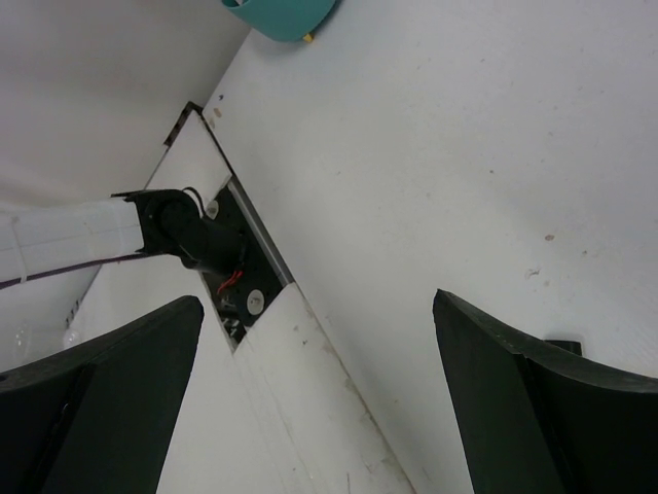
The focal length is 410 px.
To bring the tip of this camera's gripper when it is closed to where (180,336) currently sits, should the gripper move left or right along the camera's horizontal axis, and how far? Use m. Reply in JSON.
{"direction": "left", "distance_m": 0.043}

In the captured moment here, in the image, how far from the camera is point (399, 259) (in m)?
0.367

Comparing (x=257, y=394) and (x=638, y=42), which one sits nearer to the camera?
(x=638, y=42)

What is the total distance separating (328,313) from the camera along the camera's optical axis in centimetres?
41.1

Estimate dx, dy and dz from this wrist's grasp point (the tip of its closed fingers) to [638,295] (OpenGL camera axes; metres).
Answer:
(0.196, -0.009, -0.099)

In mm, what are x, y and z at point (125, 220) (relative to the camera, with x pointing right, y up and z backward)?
(-199, 28, -392)

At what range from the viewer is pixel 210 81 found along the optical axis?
26.67 inches

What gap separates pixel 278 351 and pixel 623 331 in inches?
12.46

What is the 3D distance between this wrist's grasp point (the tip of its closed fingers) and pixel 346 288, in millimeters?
253

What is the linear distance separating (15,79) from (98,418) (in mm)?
663

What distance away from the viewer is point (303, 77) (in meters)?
0.504

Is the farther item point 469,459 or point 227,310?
point 227,310

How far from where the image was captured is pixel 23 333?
0.770m

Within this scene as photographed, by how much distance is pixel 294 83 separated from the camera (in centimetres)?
51.4

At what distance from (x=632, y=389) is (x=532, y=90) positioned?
0.313m

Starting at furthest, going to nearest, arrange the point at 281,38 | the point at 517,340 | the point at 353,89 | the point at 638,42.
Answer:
the point at 281,38 > the point at 353,89 > the point at 638,42 > the point at 517,340

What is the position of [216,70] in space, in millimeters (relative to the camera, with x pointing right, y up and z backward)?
(-189, 296, -667)

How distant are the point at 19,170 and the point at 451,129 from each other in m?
0.663

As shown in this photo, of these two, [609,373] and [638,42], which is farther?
[638,42]

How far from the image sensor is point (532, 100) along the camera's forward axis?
1.028 ft

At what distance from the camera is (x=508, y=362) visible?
8.7 cm

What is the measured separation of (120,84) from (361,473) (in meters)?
0.629

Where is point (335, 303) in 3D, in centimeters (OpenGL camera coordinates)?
(0.5, -5.3, -40.7)

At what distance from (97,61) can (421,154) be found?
0.506 metres

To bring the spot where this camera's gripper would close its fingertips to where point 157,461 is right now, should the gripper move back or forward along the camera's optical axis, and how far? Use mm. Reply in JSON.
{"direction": "back", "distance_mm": 37}

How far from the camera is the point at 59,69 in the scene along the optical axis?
567mm

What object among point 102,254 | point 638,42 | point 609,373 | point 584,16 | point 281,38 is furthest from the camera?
point 281,38
